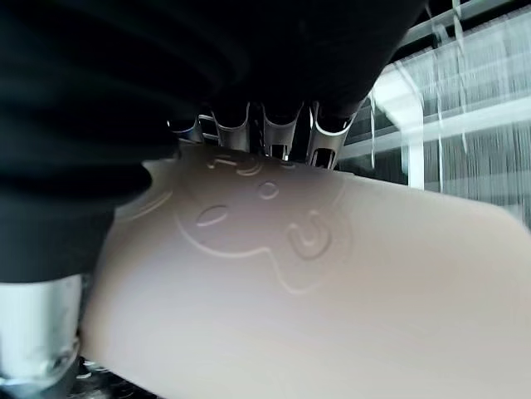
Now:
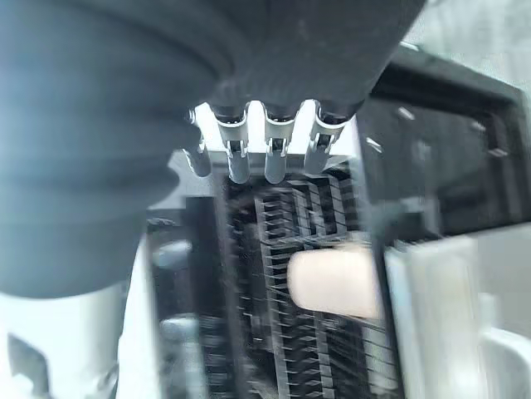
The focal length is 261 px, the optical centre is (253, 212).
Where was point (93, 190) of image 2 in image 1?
moved
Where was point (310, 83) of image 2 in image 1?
on the gripper
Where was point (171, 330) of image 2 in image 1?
out of view
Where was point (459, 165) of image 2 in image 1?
out of view
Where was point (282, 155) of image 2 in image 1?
moved
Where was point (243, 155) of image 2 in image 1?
moved
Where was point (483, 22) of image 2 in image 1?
out of view
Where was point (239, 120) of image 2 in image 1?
on the gripper
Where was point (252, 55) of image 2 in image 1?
on the gripper
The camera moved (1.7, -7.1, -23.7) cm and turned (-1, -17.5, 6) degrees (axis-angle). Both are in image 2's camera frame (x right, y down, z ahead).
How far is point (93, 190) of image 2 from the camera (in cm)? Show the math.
Match in image 1: it moved, so can't triangulate
Depth ≈ 5.1 cm
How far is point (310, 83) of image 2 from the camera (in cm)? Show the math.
Match in image 1: it moves with the camera, so can't triangulate
Depth ≈ 7.7 cm
